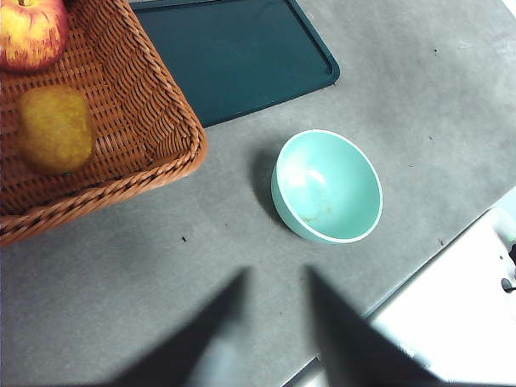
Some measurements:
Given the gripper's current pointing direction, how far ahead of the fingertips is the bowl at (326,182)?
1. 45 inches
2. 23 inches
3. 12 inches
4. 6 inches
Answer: 3
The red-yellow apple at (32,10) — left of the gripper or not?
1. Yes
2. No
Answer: 1
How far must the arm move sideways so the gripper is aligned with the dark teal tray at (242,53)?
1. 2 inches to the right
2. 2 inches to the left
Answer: 2
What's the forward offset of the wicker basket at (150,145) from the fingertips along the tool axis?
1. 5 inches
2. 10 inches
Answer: 2
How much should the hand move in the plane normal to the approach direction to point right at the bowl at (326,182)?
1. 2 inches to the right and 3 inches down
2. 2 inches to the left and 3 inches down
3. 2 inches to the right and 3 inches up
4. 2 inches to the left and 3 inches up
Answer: 1
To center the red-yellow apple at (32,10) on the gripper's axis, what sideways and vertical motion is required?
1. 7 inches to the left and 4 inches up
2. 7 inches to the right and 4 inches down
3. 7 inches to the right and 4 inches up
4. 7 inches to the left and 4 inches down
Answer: 1
